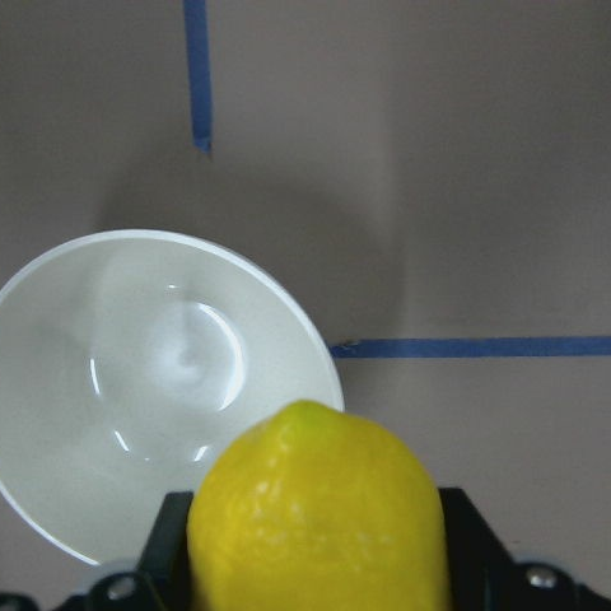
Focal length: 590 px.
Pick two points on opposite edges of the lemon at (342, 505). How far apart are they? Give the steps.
True span ≈ 5.5 cm
Opposite edges: (191, 505), (441, 505)
Span in pixels = 441 − 191 = 250 px
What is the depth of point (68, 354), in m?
0.28
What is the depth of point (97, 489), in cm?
27.8
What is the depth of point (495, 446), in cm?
29.7
